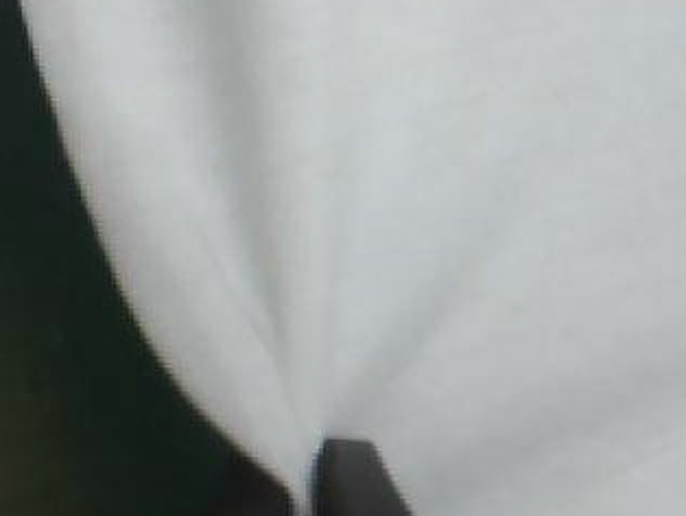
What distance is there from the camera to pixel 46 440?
0.21 metres

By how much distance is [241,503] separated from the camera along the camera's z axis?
0.327ft

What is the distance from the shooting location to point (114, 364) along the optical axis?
21.3 centimetres

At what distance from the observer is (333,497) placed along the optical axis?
10.2 centimetres

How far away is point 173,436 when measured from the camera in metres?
0.22

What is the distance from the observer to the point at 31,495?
0.22 metres

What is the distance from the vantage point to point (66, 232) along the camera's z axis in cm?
20.9

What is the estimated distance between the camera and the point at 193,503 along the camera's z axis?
21.8 centimetres

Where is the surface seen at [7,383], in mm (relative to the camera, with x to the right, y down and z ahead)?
(-66, 25, 213)

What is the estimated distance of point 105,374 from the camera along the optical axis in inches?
8.41
